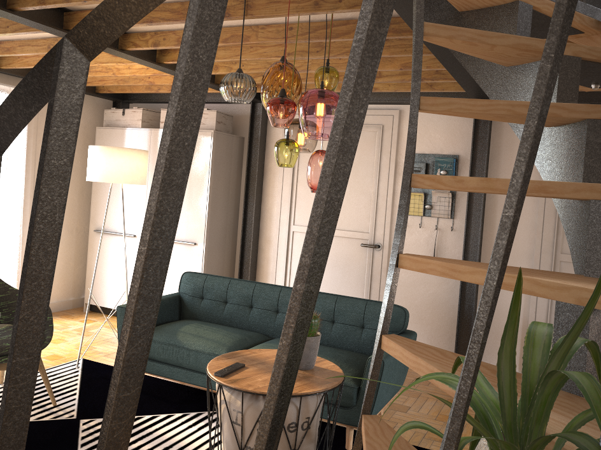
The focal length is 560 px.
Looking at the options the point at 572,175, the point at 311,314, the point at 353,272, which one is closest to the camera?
the point at 311,314

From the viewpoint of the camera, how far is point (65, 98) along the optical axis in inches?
29.2

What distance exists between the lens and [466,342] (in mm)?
4898

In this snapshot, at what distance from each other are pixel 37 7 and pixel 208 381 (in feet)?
7.22

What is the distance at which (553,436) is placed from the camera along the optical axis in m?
0.73

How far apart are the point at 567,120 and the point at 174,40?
279 centimetres

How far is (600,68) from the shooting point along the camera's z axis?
186 cm

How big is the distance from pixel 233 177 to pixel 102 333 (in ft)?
6.43

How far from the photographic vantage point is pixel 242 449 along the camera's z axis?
8.37 feet

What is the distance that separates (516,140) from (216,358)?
128 inches

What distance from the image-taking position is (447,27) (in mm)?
1660

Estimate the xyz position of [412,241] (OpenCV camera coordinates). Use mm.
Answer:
(1024, 148, 5163)

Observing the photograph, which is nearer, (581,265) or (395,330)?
(581,265)

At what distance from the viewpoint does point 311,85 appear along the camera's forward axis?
16.4ft

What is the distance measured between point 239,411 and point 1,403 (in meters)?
1.82

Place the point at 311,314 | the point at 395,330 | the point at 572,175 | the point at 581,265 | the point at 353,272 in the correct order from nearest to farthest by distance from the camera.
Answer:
the point at 311,314
the point at 581,265
the point at 572,175
the point at 395,330
the point at 353,272

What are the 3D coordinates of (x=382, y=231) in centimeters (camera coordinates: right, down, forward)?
(77, 6, 525)

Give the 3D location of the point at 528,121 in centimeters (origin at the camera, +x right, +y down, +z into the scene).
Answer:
(24, -11, 59)

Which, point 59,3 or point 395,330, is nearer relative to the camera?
point 59,3

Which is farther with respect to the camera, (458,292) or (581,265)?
(458,292)

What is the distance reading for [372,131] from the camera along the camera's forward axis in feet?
17.4

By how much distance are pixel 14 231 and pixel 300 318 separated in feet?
18.1

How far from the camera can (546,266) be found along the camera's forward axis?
4.65m
